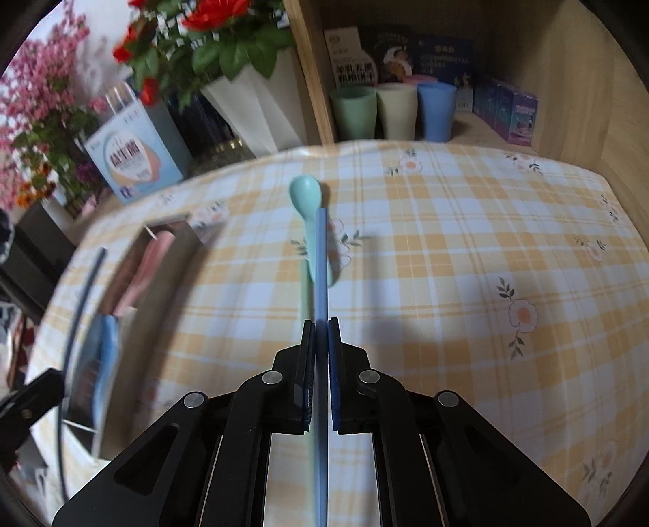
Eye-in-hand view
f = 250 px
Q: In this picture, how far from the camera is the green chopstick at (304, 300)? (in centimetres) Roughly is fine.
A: About 20 centimetres.
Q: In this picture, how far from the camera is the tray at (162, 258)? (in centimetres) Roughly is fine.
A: About 22 centimetres.
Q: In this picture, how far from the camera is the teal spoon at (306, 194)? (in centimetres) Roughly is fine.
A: About 27 centimetres.
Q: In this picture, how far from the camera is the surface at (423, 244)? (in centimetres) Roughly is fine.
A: About 21 centimetres.
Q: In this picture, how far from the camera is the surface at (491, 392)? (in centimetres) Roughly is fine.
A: About 12 centimetres.
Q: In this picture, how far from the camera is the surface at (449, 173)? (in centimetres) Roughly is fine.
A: About 27 centimetres.
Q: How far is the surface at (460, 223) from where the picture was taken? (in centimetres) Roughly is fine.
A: The surface at (460, 223) sits about 22 centimetres away.
